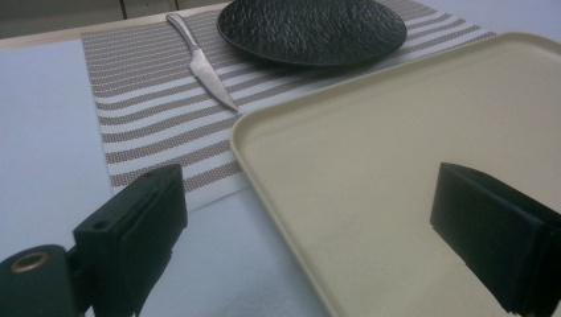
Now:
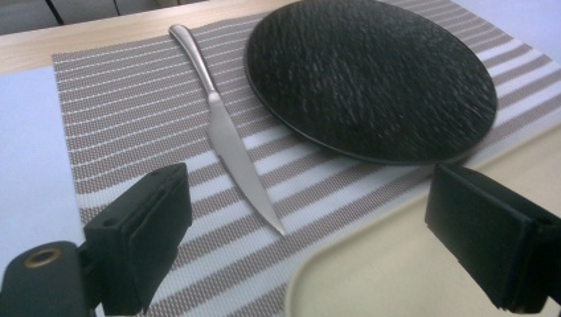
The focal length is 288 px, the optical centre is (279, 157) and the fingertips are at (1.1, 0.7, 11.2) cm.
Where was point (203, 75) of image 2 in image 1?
[188, 38]
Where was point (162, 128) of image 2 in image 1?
[157, 67]
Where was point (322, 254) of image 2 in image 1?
[263, 113]
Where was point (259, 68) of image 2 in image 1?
[228, 26]
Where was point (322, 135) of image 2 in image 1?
[276, 55]
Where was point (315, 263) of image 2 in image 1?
[258, 120]
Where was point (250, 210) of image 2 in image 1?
[216, 103]
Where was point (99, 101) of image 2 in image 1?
[113, 55]
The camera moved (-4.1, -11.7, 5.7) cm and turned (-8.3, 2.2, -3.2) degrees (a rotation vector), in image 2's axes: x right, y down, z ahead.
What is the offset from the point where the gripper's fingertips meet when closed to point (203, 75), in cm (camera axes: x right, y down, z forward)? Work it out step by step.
Same point in image 1: (188, 38)
Lens distortion: small
With the camera's turn undone = (188, 38) rotated by (8.3, -2.2, 3.2) degrees = (177, -22)
Shift in y = -22 − 75 = -97 px
Pixels from centre = -22 − 157 = -179 px
Depth = (focal length × move down − pixels from centre × move ahead) / shift = (288 × (-11.7) − (-179) × 5.7) / (-97) = (-3369.6 − (-1020.3)) / (-97) = -2349.3 / (-97) = 24.2 cm
Right of the camera = (x − centre x) × depth / focal length = (203 − 279) × 24.2 / 288 = -6.4 cm
Down from the camera = (y − centre y) × depth / focal length = (75 − 157) × 24.2 / 288 = -6.9 cm
From the fingertips = (right, down, depth) − fingertips = (-6.4, -6.9, 24.2) − (1.1, 0.7, 11.2) = (-7.5, -7.6, 13.0) cm
Is that point where the fingertips would close? no
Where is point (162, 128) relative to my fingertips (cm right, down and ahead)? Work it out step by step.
Same point in image 1: (157, 67)
Lens distortion: small
With the camera's turn undone = (157, 67) rotated by (8.3, -2.2, 3.2) degrees = (143, 9)
Shift in y = 9 − 128 = -119 px
Pixels from centre = 9 − 157 = -148 px
Depth = (focal length × move down − pixels from centre × move ahead) / shift = (288 × (-11.7) − (-148) × 5.7) / (-119) = (-3369.6 − (-843.6)) / (-119) = -2526 / (-119) = 21.2 cm
Right of the camera = (x − centre x) × depth / focal length = (162 − 279) × 21.2 / 288 = -8.6 cm
Down from the camera = (y − centre y) × depth / focal length = (128 − 157) × 21.2 / 288 = -2.1 cm
From the fingertips = (right, down, depth) − fingertips = (-8.6, -2.1, 21.2) − (1.1, 0.7, 11.2) = (-9.7, -2.8, 10.0) cm
Is that point where the fingertips would close? no
